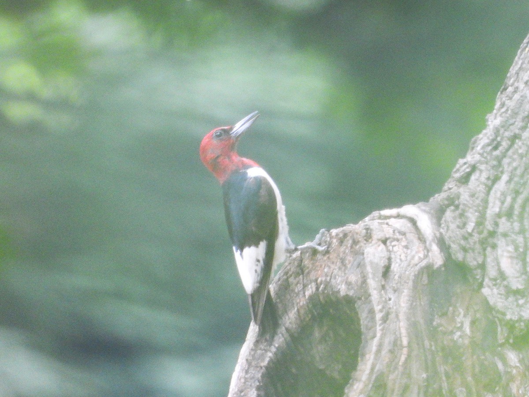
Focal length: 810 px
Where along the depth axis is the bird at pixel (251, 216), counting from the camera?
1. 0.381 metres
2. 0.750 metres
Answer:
2.
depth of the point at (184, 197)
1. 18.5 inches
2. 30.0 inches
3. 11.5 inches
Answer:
2.
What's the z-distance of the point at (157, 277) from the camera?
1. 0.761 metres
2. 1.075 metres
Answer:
1.
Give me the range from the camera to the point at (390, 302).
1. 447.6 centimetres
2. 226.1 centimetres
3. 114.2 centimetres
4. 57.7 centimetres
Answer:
4.
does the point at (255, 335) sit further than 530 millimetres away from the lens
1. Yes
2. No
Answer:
1.
